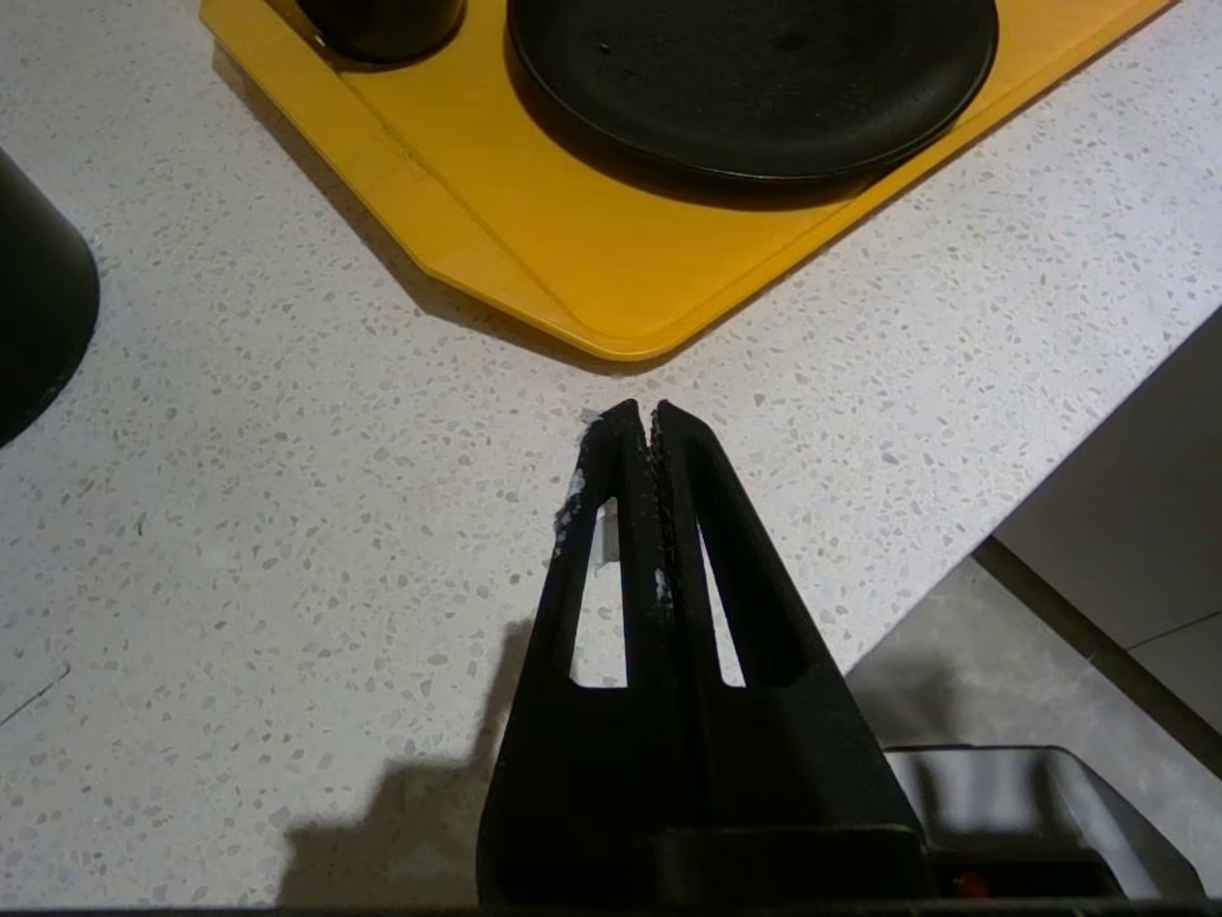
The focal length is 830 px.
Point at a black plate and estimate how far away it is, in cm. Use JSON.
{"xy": [758, 91], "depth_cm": 33.4}
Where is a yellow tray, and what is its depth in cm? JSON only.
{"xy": [616, 263], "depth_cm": 30.5}
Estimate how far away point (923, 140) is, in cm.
31.6
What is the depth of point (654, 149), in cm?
31.1
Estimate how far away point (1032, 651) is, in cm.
105.7
